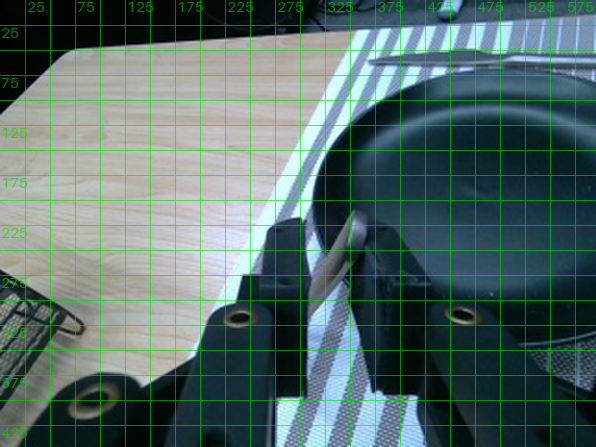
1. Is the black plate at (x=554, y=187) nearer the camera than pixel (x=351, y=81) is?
Yes.
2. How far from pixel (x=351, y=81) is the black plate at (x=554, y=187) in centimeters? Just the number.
20
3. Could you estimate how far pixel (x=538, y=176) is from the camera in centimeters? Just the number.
26
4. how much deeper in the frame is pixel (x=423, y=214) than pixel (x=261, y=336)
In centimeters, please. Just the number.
20
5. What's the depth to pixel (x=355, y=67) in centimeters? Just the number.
39
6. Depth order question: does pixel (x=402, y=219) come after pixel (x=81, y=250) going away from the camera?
No.
